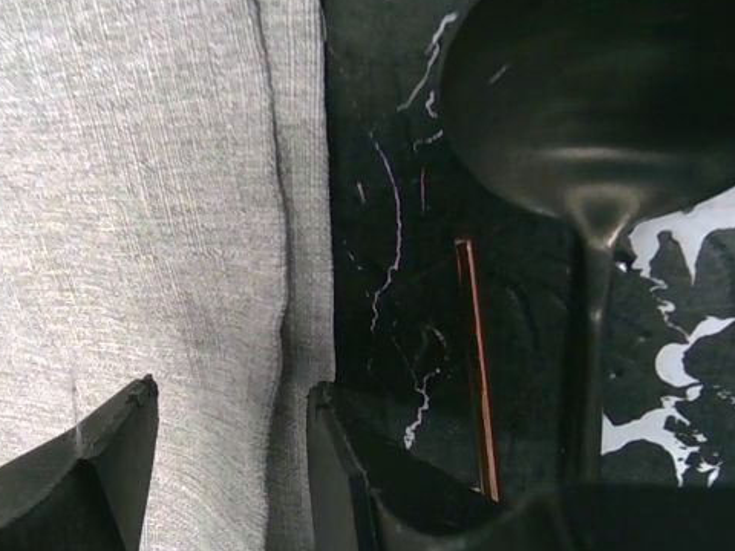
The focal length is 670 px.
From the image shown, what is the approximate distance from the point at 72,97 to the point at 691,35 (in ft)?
0.363

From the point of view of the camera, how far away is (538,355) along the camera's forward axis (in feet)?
0.461

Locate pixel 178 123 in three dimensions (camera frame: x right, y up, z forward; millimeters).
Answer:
(-39, 31, 133)

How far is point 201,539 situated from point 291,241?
100 mm

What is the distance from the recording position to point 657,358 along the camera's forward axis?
0.135 meters

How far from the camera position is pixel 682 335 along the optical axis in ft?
0.431

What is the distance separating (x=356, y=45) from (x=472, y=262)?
4.6cm

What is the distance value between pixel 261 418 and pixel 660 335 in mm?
88

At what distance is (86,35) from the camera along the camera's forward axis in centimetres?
12.8

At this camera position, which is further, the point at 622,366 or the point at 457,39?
the point at 622,366

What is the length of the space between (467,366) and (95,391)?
0.339ft

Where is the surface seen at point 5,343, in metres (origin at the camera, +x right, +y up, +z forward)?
(-0.105, -0.020, 0.178)

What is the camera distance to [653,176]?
0.106 m

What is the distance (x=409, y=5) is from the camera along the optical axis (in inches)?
4.49

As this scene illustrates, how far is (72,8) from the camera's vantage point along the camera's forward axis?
4.94 inches

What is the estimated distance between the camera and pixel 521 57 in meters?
0.097

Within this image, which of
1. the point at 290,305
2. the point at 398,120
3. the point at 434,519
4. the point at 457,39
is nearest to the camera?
the point at 434,519

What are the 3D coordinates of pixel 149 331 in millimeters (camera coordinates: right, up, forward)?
(-55, -14, 161)

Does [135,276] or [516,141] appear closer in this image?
[516,141]

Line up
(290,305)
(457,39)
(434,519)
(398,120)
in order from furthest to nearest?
(290,305), (398,120), (457,39), (434,519)

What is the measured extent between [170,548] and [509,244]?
134mm

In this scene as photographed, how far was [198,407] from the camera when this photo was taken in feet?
0.552

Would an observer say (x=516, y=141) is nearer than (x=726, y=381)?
Yes
